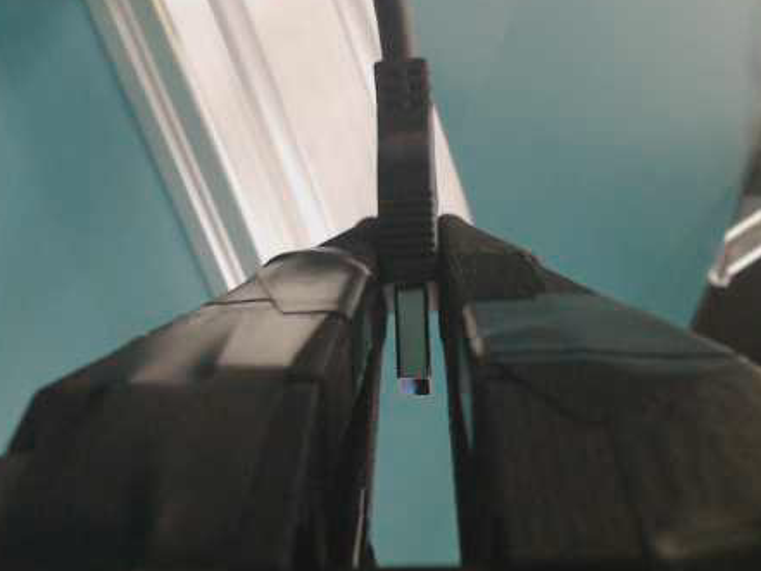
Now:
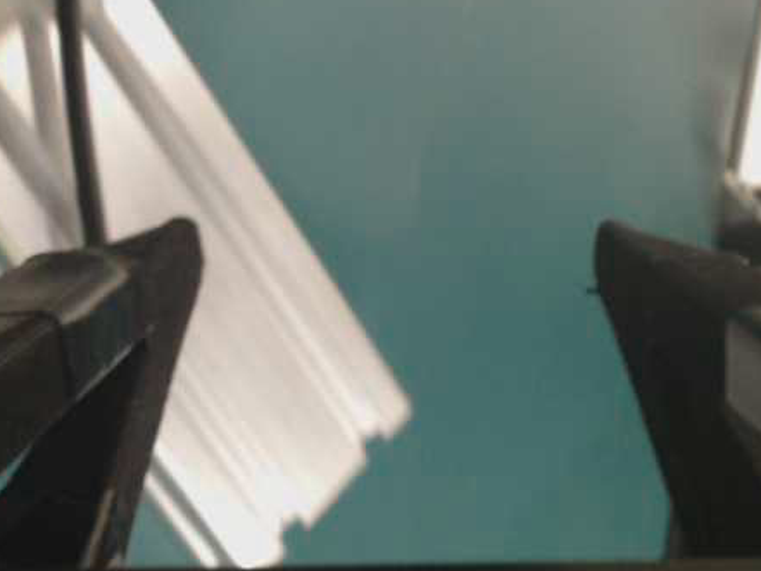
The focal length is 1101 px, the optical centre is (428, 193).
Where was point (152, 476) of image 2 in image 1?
[227, 252]
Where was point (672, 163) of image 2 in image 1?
[725, 80]
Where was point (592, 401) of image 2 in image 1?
[614, 290]
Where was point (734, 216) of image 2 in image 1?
out of view
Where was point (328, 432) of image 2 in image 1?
hidden
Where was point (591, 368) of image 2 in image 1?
[618, 258]
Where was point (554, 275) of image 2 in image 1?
[605, 159]
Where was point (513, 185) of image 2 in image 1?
[586, 61]
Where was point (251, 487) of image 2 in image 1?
hidden
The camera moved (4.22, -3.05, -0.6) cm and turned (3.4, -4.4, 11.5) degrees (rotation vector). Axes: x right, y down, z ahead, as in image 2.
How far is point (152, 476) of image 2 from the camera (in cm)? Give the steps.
In image 1: (227, 252)
Lens distortion: small
With the camera's turn undone = (227, 252) rotated by (-3.4, 4.4, -11.5) degrees = (334, 347)
Disparity in x = 334 − 152 = 182 px
Pixels from centre = 334 − 428 = -94 px
Depth = (focal length × move right − pixels from centre × move ahead) / disparity = (1101 × 4.22 − (-94) × (-0.6)) / 182 = (4646.22 − 56.4) / 182 = 4589.82 / 182 = 25.2 cm
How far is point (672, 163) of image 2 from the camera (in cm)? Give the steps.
In image 1: (725, 80)
Lens distortion: small
With the camera's turn undone = (725, 80) rotated by (-3.4, 4.4, -11.5) degrees = (792, 77)
Disparity in x = 792 − 672 = 120 px
Pixels from centre = 792 − 428 = 364 px
Depth = (focal length × move right − pixels from centre × move ahead) / disparity = (1101 × 4.22 − 364 × (-0.6)) / 120 = (4646.22 − (-218.4)) / 120 = 4864.62 / 120 = 40.5 cm
